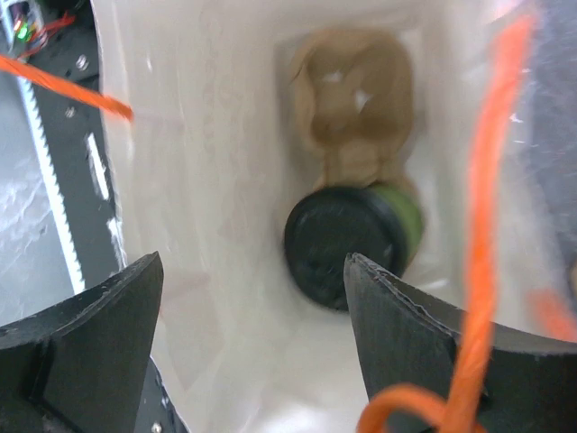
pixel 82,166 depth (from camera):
15.8 in
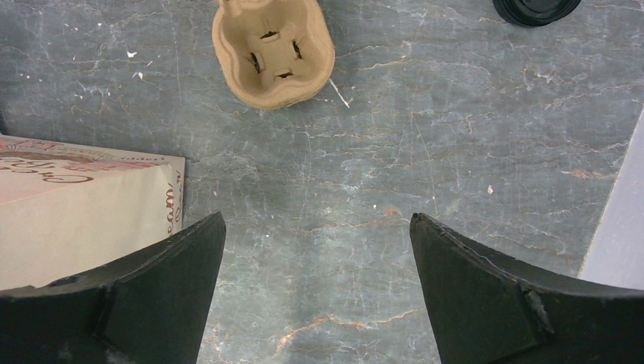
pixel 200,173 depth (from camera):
15.1 in
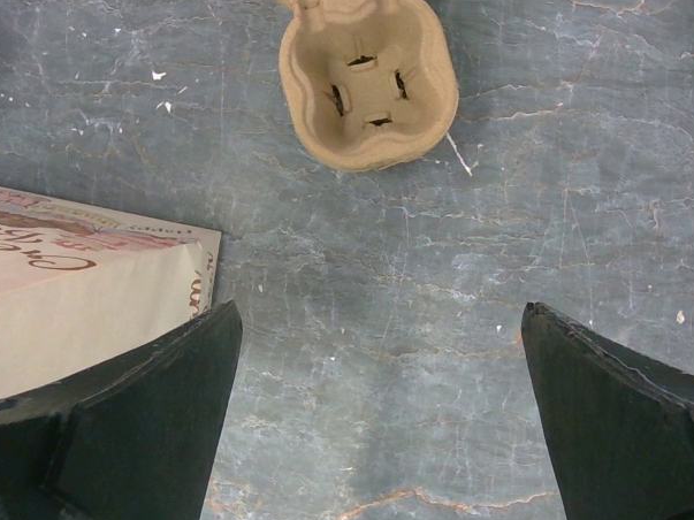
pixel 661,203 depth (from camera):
14.4 in
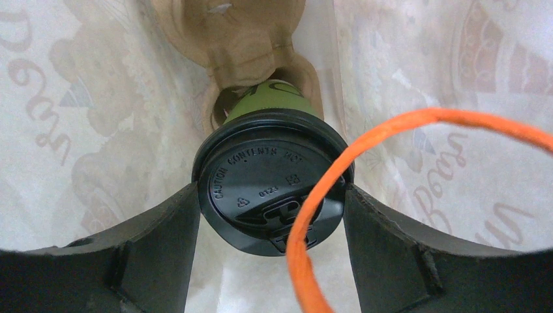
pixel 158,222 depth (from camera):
3.6 in
